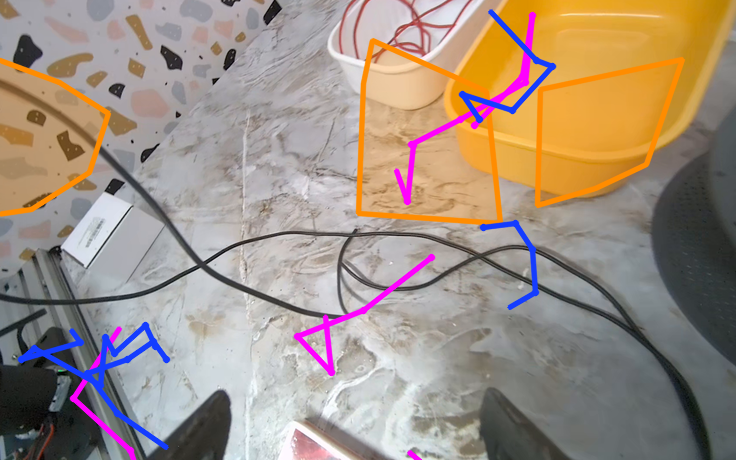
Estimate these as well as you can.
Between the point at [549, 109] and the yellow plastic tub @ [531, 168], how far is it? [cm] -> 10.1 cm.
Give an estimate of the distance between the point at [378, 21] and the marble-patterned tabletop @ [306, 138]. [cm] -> 18.5 cm.
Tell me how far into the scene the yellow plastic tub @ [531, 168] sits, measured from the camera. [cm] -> 24.1 cm.
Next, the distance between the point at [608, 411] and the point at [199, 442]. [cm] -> 23.3 cm.
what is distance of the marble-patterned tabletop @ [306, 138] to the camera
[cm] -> 40.1 cm.
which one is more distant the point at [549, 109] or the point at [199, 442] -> The point at [549, 109].
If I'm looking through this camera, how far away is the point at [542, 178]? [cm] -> 24.4 cm.
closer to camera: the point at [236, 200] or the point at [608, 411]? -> The point at [608, 411].
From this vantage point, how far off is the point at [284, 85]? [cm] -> 48.2 cm.
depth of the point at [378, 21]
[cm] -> 41.9 cm.
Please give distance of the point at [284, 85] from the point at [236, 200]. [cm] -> 21.1 cm.
